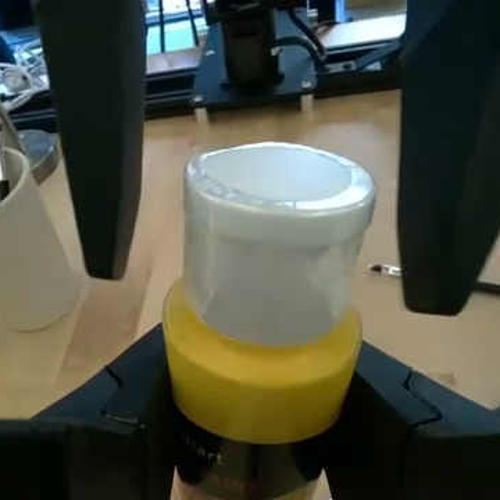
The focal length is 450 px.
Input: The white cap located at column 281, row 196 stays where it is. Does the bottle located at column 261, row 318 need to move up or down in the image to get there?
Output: up
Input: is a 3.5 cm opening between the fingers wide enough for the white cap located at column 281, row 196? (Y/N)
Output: Y
